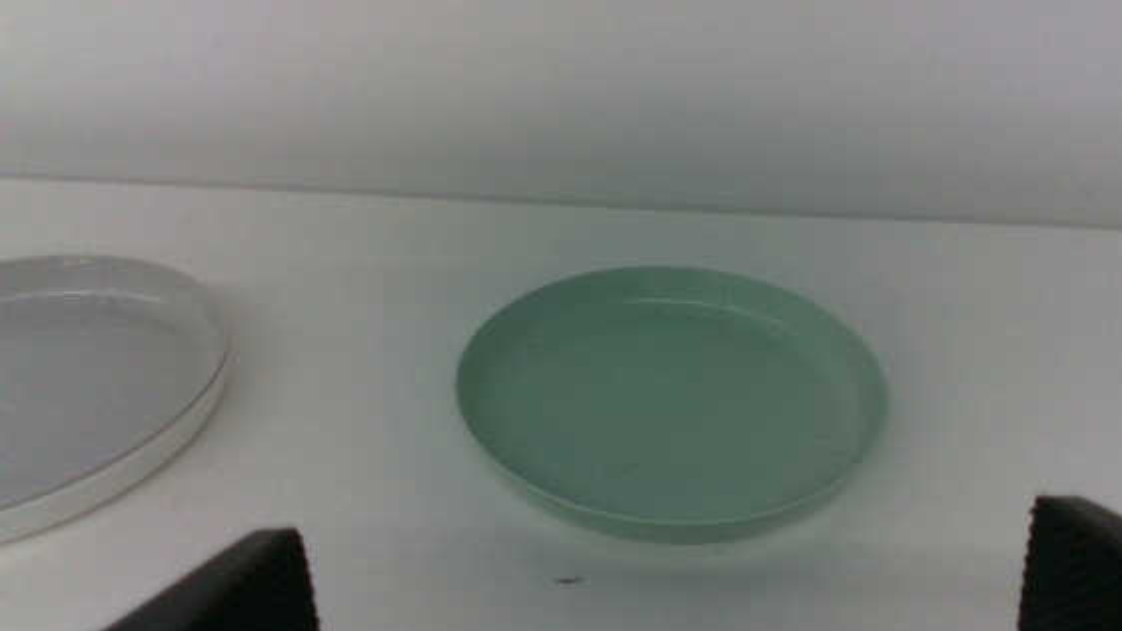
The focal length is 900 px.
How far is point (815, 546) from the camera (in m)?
0.348
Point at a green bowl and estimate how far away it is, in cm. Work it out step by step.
Position in the image: (671, 396)
Edge pixels: (460, 405), (885, 405)
Span in pixels = 885 - 460 = 425 px
True span ≈ 19.0 cm
Distance from the camera = focal length * true span / span in pixels = 900 * 19.0 / 425 = 40.2 cm
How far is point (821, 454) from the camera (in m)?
0.391
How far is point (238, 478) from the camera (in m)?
0.362
